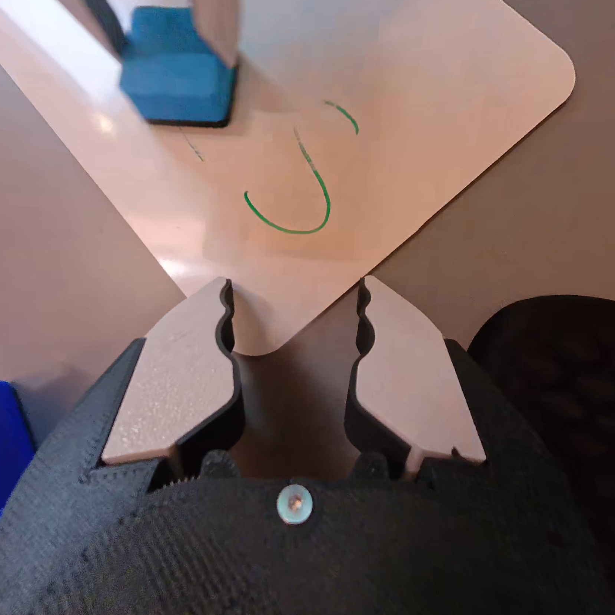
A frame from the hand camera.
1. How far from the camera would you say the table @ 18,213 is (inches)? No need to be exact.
6in
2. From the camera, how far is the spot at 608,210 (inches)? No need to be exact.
6in
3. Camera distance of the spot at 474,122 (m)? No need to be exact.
0.16m
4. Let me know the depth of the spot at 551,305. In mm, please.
133mm
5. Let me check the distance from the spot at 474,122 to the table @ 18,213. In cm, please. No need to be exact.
25cm
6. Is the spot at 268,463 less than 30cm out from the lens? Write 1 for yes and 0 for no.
1
